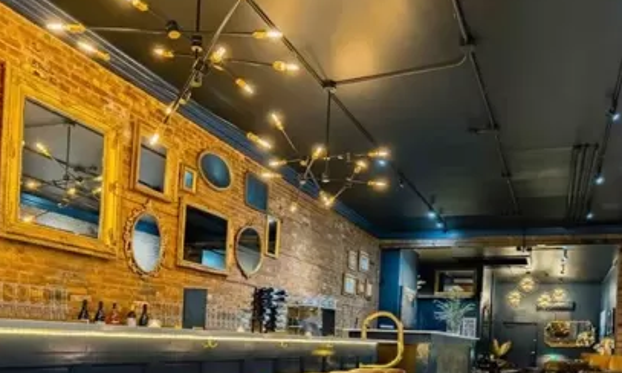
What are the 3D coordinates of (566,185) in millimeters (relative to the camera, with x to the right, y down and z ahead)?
(4047, 16, 9518)

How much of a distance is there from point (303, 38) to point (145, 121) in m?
1.71

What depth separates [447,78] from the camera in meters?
5.77

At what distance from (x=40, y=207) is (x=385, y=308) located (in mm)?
10390

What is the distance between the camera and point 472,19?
471cm

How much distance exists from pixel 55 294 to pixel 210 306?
233 centimetres

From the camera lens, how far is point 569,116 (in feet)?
21.7

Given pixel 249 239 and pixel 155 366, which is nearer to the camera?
pixel 155 366

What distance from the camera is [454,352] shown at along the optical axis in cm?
939

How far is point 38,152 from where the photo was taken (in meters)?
4.36

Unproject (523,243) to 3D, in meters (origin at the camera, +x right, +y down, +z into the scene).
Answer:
(4.66, 1.29, 13.00)

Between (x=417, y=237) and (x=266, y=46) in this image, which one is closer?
(x=266, y=46)

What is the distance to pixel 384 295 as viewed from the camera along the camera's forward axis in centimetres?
1362

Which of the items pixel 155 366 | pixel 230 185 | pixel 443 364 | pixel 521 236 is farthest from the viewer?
pixel 521 236

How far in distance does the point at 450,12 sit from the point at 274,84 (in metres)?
2.03

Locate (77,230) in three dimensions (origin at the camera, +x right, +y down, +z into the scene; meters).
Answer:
(-1.86, 0.35, 4.61)

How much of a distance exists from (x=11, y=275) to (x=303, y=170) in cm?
546

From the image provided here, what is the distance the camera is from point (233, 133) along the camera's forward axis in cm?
720

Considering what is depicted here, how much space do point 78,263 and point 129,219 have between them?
0.74 meters

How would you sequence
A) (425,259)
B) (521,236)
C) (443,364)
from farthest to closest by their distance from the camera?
(425,259) → (521,236) → (443,364)

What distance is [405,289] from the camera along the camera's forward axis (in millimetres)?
13998

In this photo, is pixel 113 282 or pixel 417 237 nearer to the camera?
pixel 113 282

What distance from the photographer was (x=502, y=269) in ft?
62.1
